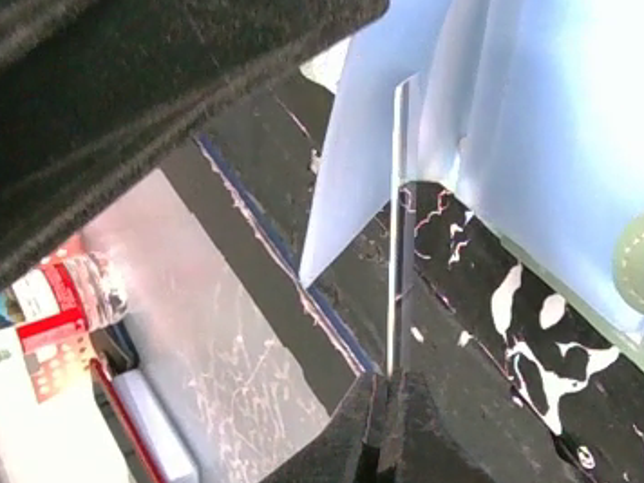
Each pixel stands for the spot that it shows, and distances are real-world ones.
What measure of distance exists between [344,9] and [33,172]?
49mm

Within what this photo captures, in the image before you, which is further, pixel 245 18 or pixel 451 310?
pixel 451 310

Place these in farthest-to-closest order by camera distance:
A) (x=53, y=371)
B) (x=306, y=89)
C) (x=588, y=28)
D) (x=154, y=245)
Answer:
(x=53, y=371) > (x=154, y=245) > (x=306, y=89) > (x=588, y=28)

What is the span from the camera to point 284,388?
1.305 ft

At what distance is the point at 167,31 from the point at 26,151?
26 millimetres

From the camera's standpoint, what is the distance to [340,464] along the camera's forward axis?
0.093 m

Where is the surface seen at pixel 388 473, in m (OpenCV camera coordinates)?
(0.008, 0.027, 0.090)

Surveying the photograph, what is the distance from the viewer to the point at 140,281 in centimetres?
61.4

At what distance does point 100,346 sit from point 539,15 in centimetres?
65.3

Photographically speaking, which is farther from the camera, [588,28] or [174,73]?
[588,28]

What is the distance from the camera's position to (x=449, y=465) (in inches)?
3.58

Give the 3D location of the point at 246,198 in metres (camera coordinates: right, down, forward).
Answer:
(-0.032, -0.019, 0.366)

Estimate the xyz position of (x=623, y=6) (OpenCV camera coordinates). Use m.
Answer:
(0.057, -0.045, 0.145)

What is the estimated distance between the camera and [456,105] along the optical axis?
19.3 centimetres

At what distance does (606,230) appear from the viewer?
6.45 inches

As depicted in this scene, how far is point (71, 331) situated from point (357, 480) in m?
0.621

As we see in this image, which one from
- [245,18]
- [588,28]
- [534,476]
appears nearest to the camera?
[245,18]

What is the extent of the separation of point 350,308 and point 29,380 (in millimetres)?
592

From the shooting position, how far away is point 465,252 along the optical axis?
0.225 metres

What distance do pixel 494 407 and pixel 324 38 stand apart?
0.155 m

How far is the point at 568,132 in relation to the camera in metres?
0.166

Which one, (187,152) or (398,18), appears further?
(187,152)

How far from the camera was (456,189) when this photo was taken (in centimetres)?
21.3
